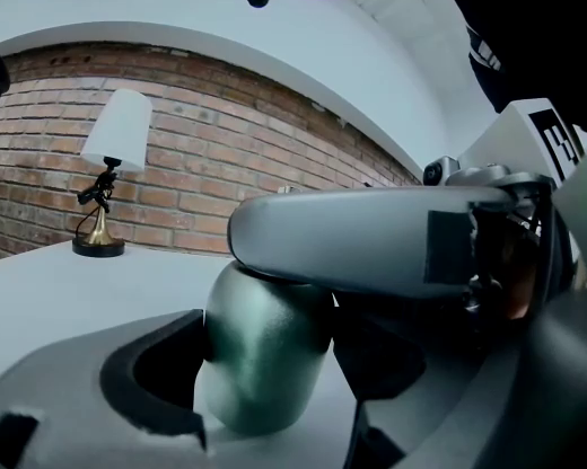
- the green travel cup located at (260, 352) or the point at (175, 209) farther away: The point at (175, 209).
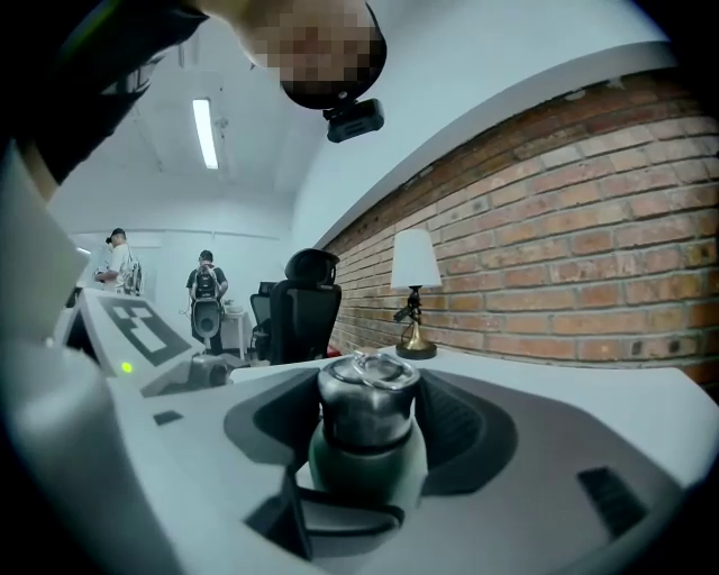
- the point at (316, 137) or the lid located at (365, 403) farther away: The point at (316, 137).
